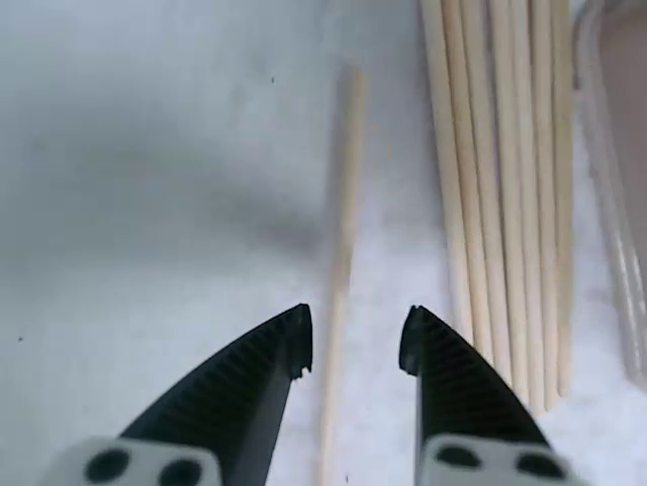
**Question:** So is the single loose chopstick at (344,223) further from the camera than 30 centimeters, would you say? Answer yes or no.
**Answer:** no

**Question:** In this image, which is closer: the point at (557,362) or the point at (306,24)?
**Answer:** point at (306,24)

**Question:** From the camera, how far is the point at (448,418)? I need it in centimeters. Leave out the unit.
**Answer:** 8.5

